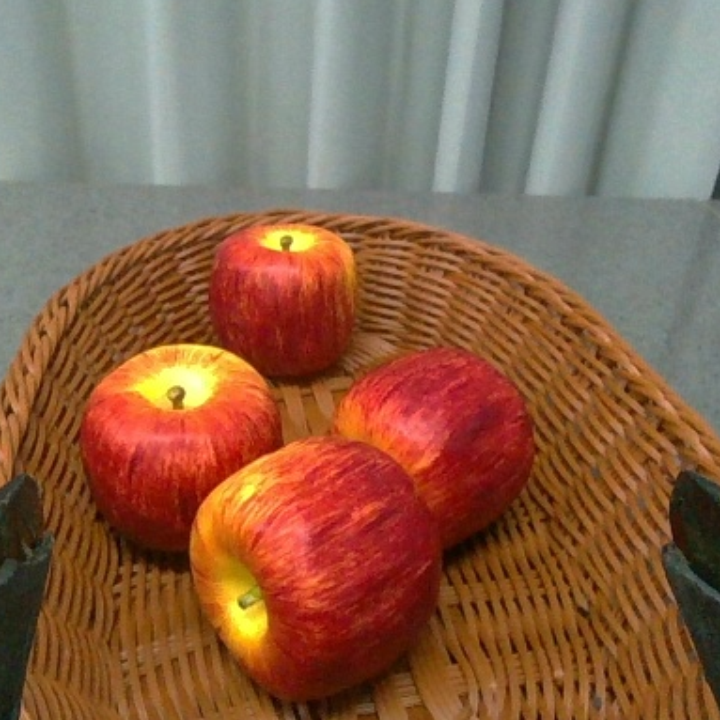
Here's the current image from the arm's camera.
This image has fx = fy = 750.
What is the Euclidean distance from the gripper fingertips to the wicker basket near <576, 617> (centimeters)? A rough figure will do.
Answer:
19cm.
